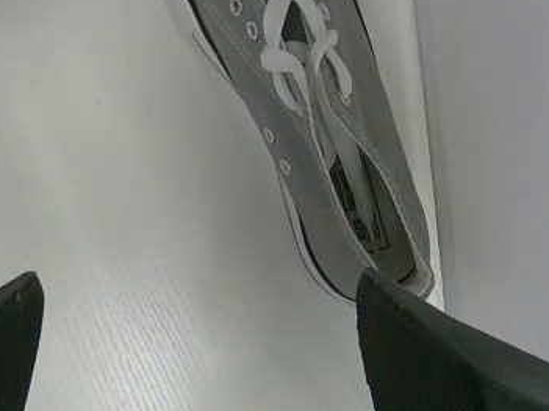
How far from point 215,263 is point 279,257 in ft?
0.116

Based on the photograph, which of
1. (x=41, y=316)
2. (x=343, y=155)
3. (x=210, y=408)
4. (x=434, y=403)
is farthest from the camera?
(x=210, y=408)

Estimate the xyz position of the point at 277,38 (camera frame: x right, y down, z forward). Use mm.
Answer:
(1, -73, 269)

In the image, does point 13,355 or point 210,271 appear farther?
point 210,271

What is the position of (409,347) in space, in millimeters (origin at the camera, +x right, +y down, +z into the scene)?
(23, 25, 112)

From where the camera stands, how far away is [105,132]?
0.338 m

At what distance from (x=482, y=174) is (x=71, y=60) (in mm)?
239

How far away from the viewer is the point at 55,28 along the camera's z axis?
34.1cm

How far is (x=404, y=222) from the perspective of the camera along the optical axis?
0.909 ft

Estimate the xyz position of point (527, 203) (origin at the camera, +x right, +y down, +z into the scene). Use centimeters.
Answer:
(13.7, -0.1, 35.1)

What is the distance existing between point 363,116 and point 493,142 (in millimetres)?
108

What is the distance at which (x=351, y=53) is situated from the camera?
0.929 ft

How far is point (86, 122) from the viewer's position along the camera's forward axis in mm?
338

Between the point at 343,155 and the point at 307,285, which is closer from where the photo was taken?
the point at 343,155

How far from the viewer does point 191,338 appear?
0.333m

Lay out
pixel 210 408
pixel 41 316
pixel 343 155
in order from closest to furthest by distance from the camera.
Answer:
pixel 41 316
pixel 343 155
pixel 210 408

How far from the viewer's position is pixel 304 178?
28.6 cm

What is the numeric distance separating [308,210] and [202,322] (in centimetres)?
9.2

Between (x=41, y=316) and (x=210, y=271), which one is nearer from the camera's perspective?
(x=41, y=316)

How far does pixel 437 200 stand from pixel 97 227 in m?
0.188

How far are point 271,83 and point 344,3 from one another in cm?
6.5

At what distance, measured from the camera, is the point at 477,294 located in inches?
13.57

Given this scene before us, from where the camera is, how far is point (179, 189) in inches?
13.34
